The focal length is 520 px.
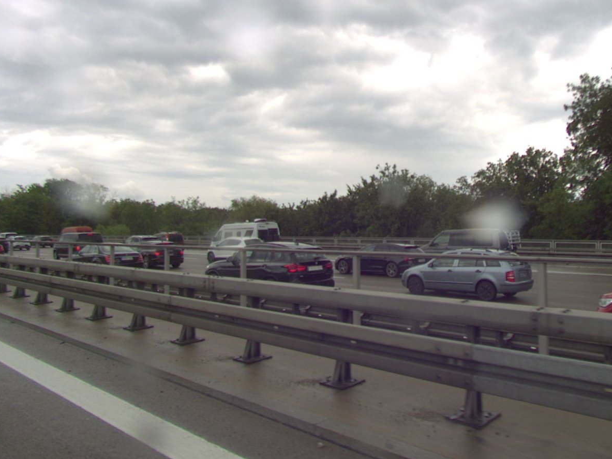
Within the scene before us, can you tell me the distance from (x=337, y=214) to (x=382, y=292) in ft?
142

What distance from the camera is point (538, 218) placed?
48734mm

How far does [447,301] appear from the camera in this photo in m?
14.2

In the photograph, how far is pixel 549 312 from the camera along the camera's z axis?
11.8 metres

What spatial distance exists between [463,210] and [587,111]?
1350 inches

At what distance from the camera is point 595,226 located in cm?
4975

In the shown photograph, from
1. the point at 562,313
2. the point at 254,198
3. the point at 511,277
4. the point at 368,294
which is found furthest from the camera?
the point at 254,198

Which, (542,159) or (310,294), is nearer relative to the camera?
(310,294)

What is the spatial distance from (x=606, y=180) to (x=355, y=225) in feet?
106

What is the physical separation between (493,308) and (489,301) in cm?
107

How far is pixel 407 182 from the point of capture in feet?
171

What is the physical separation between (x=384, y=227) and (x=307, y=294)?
36.5 m

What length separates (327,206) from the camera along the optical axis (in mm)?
60283

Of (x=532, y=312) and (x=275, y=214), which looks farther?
(x=275, y=214)

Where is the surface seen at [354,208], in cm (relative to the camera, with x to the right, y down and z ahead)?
(606, -254, 6357)

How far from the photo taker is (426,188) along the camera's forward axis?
51.6 meters

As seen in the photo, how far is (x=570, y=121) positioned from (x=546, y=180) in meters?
39.7

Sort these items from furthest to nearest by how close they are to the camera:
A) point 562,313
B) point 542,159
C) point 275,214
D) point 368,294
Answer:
point 542,159
point 275,214
point 368,294
point 562,313

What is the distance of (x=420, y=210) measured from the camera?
1904 inches

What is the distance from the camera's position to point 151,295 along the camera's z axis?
13.8m

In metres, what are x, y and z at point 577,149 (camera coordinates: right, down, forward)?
(20.04, -5.70, 35.94)

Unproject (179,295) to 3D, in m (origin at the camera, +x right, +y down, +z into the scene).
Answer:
(-2.98, 1.53, 12.90)

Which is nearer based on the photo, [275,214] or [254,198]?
[275,214]
